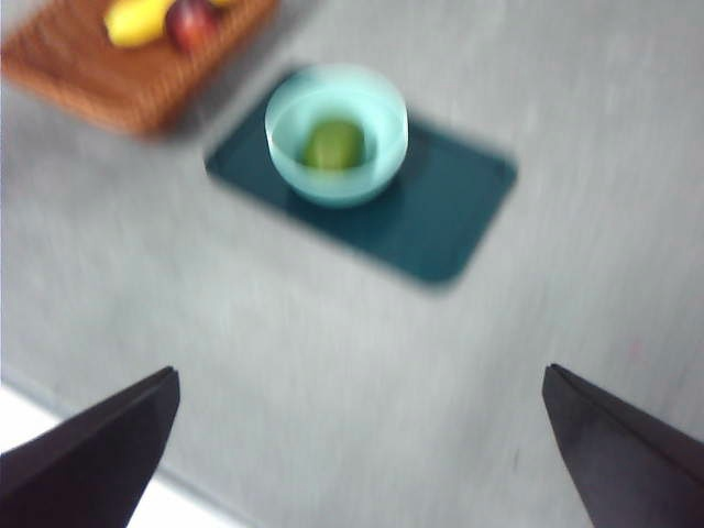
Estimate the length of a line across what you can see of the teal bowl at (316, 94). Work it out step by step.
Physical size ≈ 11.7 cm
Opposite edges: (266, 136), (407, 136)
Size in pixels = 407 - 266 = 141 px
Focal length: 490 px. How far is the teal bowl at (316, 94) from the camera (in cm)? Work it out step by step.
Distance from the camera = focal length * physical size / size in pixels = 490 * 11.7 / 141 = 40.7 cm
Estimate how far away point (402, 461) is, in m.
0.362
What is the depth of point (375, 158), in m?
0.454
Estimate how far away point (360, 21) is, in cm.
55.8
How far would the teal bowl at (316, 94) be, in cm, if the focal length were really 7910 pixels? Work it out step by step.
Distance from the camera = focal length * physical size / size in pixels = 7910 * 11.7 / 141 = 656.4 cm
